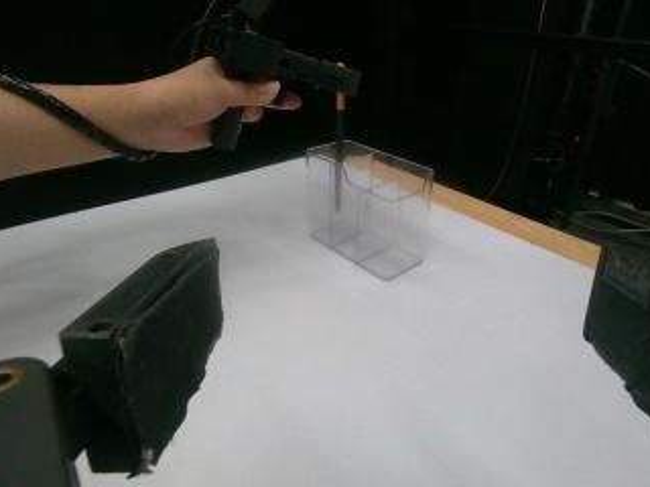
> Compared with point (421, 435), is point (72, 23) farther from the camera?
yes
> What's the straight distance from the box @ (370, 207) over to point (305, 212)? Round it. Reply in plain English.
Just about 7 in.
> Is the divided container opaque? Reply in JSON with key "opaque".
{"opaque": "no"}
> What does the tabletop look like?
White, with a light wood edge
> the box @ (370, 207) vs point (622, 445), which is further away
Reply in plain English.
the box @ (370, 207)
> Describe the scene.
A hand holding a black gripper-like device lowers a slim dark stick with an orange-yellow end into a clear, divided container. The container stands on a white tabletop with a wooden edge, against a dark background. Two dark gripper fingers show at the left and right of the view.
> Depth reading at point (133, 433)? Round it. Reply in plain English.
Maybe 3 in.
